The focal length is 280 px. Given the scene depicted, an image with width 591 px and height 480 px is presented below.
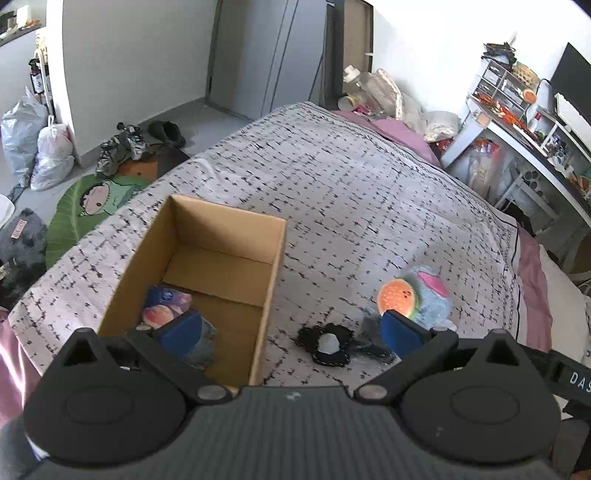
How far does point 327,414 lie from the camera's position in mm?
52

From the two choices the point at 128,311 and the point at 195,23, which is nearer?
the point at 128,311

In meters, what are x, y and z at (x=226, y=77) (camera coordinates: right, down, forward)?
(-0.398, -1.013, 1.395)

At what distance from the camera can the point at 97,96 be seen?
87.8cm

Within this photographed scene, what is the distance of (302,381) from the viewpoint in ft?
0.968

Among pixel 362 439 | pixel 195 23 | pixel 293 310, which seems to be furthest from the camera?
pixel 195 23

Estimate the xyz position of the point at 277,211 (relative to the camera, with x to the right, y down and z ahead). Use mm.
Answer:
(-26, -58, 455)

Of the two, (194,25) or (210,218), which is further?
(194,25)

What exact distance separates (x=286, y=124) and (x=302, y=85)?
0.787 m

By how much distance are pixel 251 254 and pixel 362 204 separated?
10.12 inches

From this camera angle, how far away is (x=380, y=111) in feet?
2.822

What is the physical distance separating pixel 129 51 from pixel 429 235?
4.600 ft

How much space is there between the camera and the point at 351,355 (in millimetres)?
321

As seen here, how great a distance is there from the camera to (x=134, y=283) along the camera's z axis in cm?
25.8

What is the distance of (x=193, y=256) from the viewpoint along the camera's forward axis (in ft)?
1.193

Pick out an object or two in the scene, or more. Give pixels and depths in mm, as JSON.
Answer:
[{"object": "patterned bedspread", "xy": [351, 177], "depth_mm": 565}, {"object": "cardboard box", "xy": [236, 236], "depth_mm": 345}]

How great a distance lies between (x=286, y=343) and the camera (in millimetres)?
324

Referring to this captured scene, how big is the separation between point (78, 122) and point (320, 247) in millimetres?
1238
